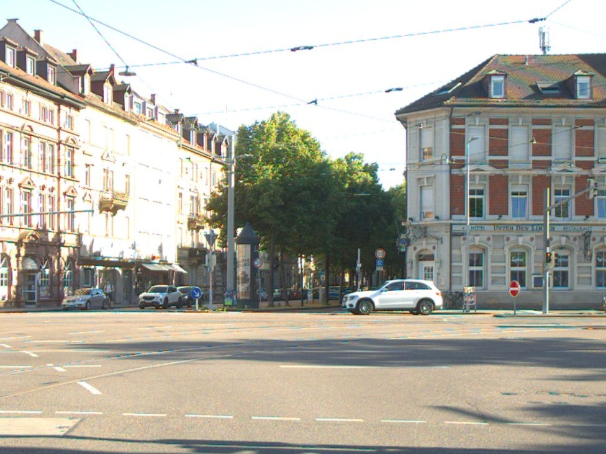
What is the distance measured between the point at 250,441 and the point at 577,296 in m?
52.5

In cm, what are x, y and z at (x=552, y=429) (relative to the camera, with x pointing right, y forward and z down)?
(257, 1042, 199)

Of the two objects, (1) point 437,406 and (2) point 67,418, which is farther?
(1) point 437,406

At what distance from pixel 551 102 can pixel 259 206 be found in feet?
65.6

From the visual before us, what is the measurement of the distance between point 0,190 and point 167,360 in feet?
166

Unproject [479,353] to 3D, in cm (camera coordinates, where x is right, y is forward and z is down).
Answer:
(347, 1990, 239)

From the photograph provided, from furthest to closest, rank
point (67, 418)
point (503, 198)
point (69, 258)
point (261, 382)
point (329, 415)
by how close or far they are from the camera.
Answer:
point (69, 258)
point (503, 198)
point (261, 382)
point (329, 415)
point (67, 418)

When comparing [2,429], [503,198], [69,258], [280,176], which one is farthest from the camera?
[69,258]

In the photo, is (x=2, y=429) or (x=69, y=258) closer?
(x=2, y=429)

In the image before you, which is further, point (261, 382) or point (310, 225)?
point (310, 225)

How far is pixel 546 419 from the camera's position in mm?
11223

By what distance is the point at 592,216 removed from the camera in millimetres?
59219

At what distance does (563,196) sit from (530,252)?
3678mm

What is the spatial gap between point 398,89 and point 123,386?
1181cm

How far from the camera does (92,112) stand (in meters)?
78.4

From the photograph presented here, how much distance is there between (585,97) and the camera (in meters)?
59.8

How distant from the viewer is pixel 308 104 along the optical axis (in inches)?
945

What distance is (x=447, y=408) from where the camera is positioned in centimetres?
1190

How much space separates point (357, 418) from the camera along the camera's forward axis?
10771 mm

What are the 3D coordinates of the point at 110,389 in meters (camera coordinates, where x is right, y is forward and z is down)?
(-2.49, 12.78, 2.00)

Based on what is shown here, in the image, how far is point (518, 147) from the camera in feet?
195

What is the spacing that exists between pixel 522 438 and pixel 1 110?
195 ft

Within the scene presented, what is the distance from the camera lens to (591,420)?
11151 mm
